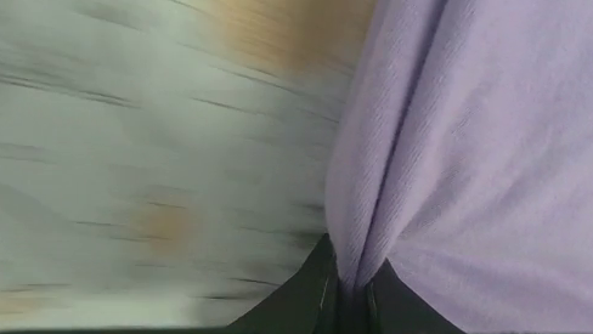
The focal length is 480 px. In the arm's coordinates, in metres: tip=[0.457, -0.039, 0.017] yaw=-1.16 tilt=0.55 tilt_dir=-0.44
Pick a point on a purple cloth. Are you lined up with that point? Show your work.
Purple cloth: at (542, 157)
Spot straight below the gripper: (348, 245)
Error right in the image ≈ 0.065 m
Error up in the image ≈ 0.022 m
Image right, in the arm's axes = (cos(yaw), sin(yaw)) = (cos(-1.16), sin(-1.16)) = (0.399, -0.917)
Image up, in the arm's axes = (-sin(yaw), cos(yaw)) = (0.917, 0.399)
Move = error right × image right + error up × image up = 0.065 × (0.399, -0.917) + 0.022 × (0.917, 0.399) = (0.046, -0.051) m
New position = tip + move = (0.457, -0.039) + (0.046, -0.051) = (0.503, -0.090) m
Length of the move = √(0.046² + (-0.051)²) = 0.069 m
Lined up (within 0.02 m)? 0.069 ≥ 0.02, so no
